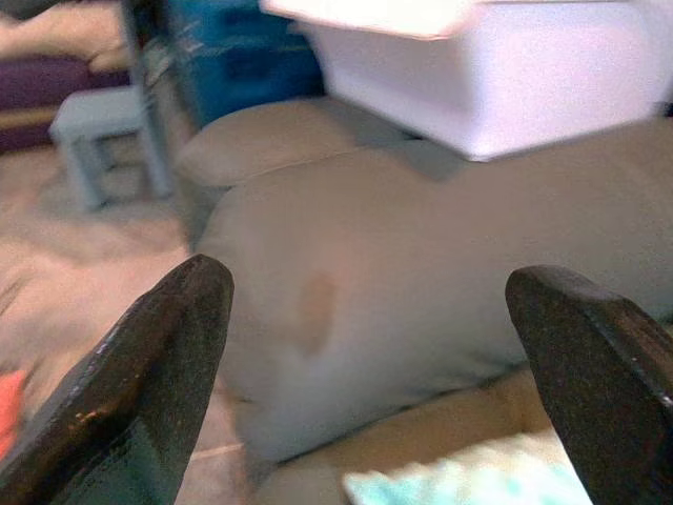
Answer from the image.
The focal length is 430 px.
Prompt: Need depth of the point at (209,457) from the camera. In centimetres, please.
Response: 83.4

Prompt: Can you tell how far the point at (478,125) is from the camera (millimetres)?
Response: 390

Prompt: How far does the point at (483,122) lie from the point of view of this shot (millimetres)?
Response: 389

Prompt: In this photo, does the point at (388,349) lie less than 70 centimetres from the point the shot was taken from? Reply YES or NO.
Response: YES.

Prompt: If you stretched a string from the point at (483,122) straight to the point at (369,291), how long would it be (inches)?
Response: 7.5

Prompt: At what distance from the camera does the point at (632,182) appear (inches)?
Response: 16.9

